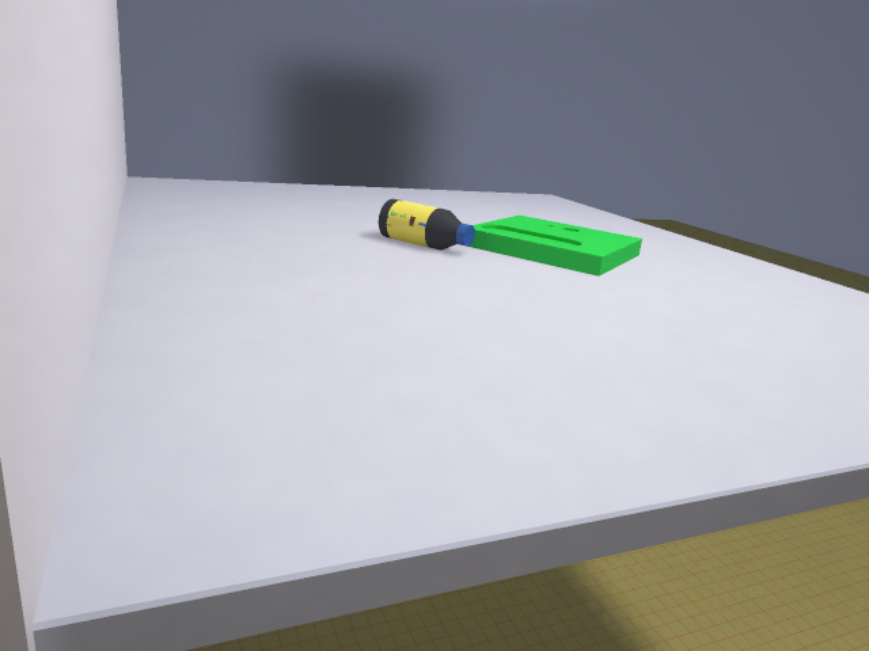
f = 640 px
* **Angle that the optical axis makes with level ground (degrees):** 19
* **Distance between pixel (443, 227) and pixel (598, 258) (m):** 0.212
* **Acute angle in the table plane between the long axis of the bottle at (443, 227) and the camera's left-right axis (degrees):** 34
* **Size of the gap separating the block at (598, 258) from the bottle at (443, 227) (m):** 0.026
